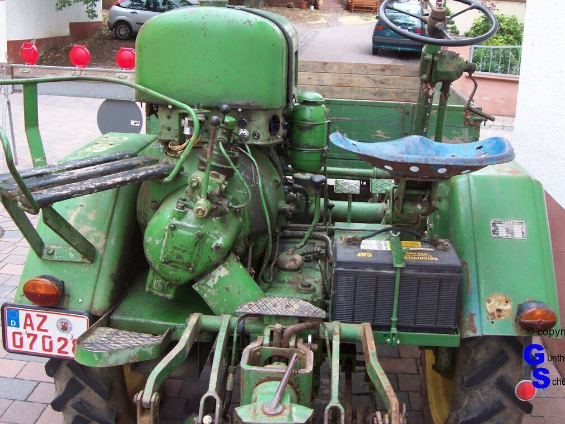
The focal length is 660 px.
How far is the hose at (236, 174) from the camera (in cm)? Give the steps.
Edges: (220, 140), (236, 208)
Real size ≈ 21.6 cm
Size in pixels = √((236 - 220)² + (208 - 140)²) = 70 px
Distance from the camera = focal length × real size / size in pixels = 660 × 21.6 / 70 = 203.7 cm
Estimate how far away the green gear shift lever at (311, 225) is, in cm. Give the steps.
Edges: (319, 191), (292, 251)
Real size ≈ 20.3 cm
Size in pixels = √((319 - 292)² + (251 - 191)²) = 66 px
Distance from the camera = focal length × real size / size in pixels = 660 × 20.3 / 66 = 203.0 cm
